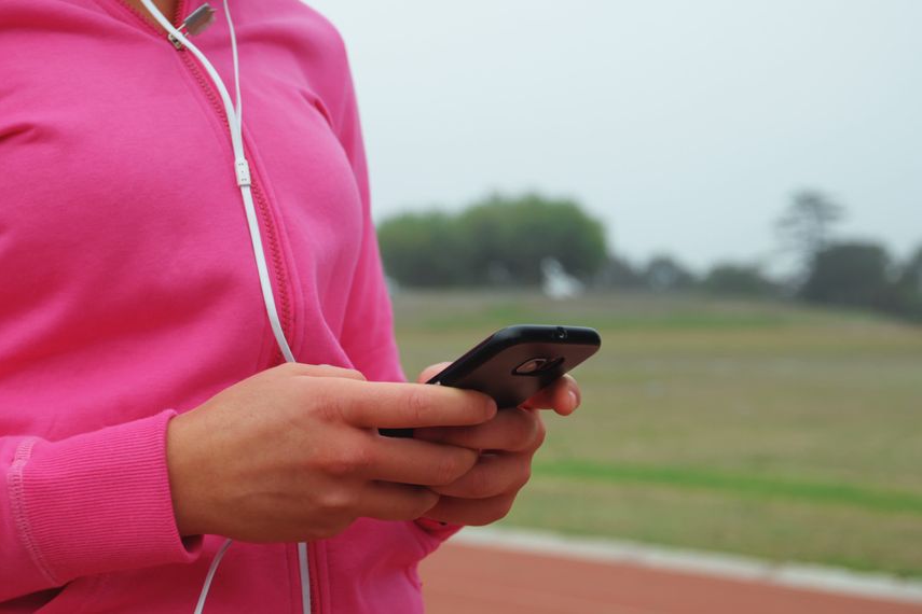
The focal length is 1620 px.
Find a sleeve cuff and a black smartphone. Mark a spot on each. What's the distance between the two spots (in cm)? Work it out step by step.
Sleeve cuff: at (97, 500), depth ≈ 67.9 cm
Black smartphone: at (515, 364), depth ≈ 69.1 cm
Difference across the image ≈ 18.6 cm
Depth difference = 69.1 − 67.9 = 1.2 cm
Distance = √(difference across the image² + depth difference²) = √(18.6² + 1.2²) = 18.6 cm
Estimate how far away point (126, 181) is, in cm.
73.8
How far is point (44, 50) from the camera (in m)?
0.764
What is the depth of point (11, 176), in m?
0.733
